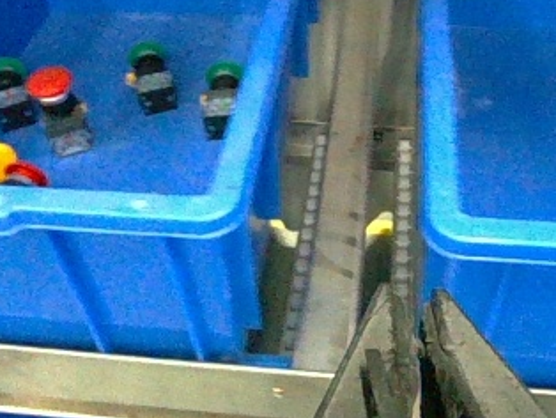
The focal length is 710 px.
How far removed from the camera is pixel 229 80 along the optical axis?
68.8cm

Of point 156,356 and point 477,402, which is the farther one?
point 156,356

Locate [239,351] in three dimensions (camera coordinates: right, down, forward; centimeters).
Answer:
(-2.4, 9.3, 48.0)

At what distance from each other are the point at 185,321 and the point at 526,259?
0.708 feet

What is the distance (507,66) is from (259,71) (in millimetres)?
374

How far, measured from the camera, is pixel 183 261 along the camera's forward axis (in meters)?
0.414

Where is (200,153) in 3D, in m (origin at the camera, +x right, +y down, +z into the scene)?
(-0.069, -0.051, 0.650)

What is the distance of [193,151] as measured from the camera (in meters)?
0.653

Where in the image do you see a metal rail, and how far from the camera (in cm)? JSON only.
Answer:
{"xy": [43, 365], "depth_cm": 48.2}

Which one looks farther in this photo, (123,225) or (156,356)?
(156,356)

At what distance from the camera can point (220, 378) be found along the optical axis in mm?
465

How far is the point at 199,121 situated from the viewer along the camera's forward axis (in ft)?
2.242

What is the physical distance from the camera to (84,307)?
0.449m

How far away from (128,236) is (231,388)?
129 millimetres

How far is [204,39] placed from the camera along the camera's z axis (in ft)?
2.612

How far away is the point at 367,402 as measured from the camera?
7.6 centimetres

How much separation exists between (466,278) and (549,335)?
74mm

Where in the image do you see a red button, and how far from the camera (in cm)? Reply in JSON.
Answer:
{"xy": [46, 87], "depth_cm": 66.6}

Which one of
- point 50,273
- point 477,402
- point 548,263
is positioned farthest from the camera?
point 50,273

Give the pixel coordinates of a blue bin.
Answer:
[7,206]
